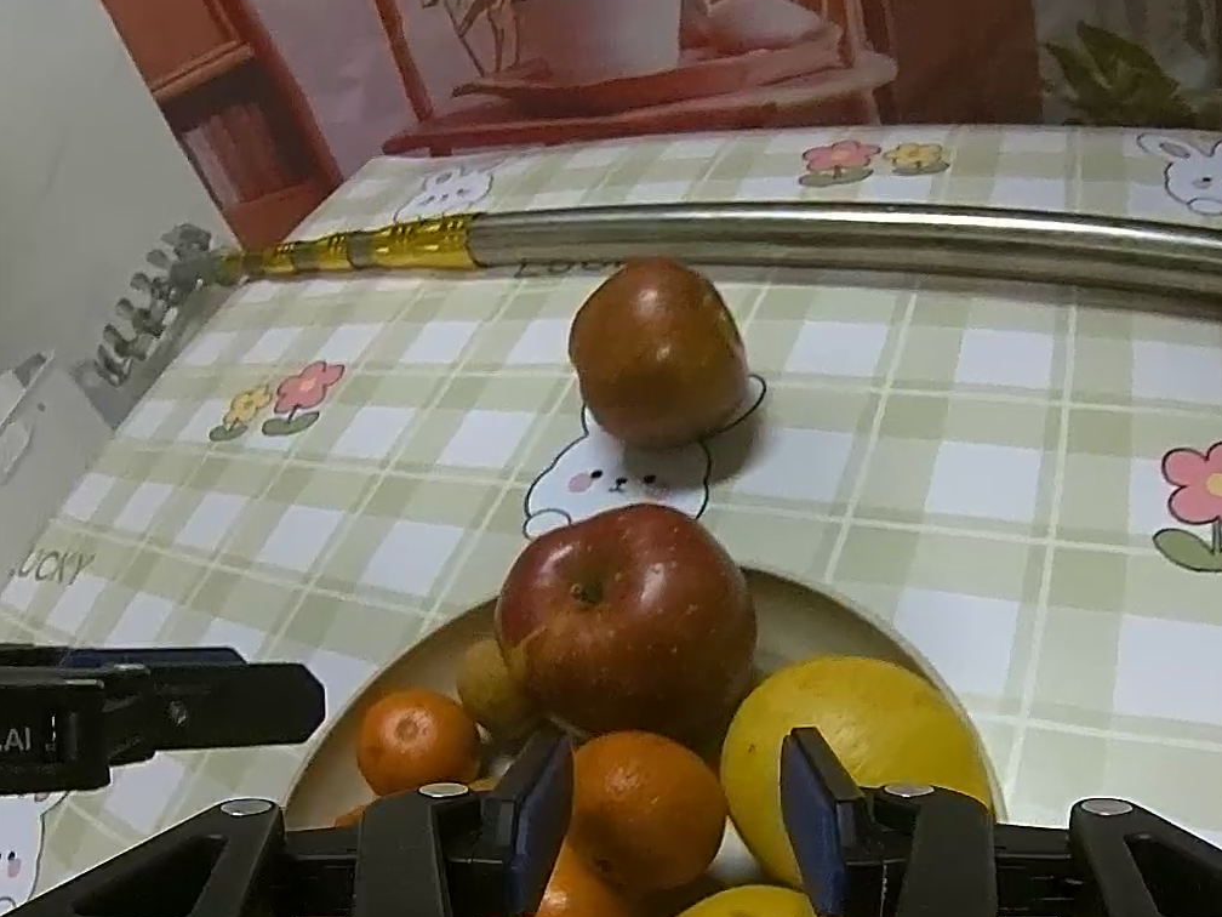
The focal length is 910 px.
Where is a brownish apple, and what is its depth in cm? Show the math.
Pixel: (658, 358)
Opposite edges: (626, 262), (687, 445)
Apparent size = √((687 - 626)² + (445 - 262)²) = 193 px
Physical size ≈ 6.8 cm
Depth = focal length × physical size / apparent size = 910 × 6.8 / 193 = 32.1 cm
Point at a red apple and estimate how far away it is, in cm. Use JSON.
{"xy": [626, 619], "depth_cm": 21.0}
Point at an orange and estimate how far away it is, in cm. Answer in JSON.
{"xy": [650, 807], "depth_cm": 17.9}
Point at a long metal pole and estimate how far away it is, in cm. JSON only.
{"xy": [1080, 237], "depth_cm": 31.2}
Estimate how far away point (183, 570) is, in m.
0.373
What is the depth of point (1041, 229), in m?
0.319
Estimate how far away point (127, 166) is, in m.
1.136
